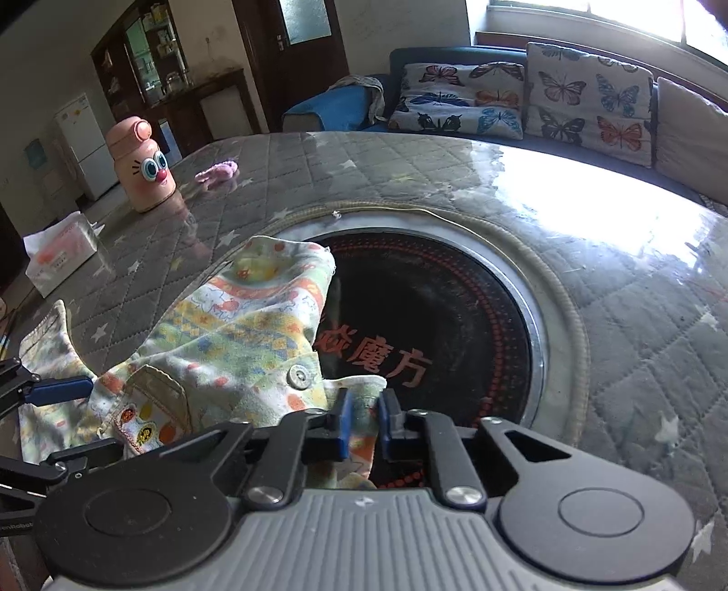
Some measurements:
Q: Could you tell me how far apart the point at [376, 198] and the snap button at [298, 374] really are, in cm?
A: 21.5
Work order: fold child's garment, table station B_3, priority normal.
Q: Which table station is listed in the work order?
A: B_3
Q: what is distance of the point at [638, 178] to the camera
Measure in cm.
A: 91.4
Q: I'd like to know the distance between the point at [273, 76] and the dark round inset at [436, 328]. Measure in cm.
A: 278.3
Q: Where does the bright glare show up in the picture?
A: On the shiny tabletop near the window
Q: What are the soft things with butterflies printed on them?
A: Cushions
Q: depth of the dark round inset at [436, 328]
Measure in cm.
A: 20.7
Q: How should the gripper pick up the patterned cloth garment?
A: Pinch a fold gently and lift slowly
